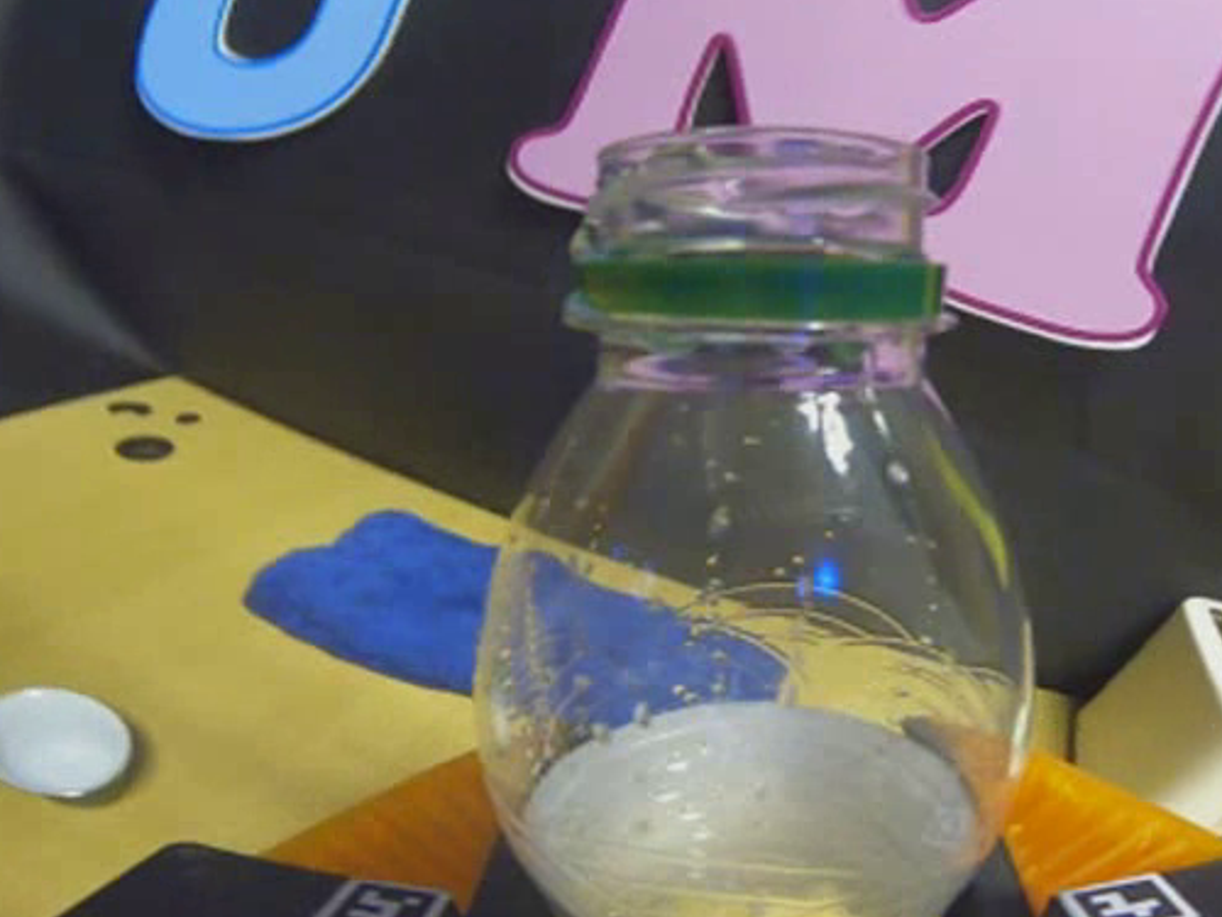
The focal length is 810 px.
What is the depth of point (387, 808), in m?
0.108
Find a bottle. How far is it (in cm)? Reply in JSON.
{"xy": [751, 659], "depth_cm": 7.8}
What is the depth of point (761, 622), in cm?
7.8
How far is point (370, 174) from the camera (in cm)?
49.0
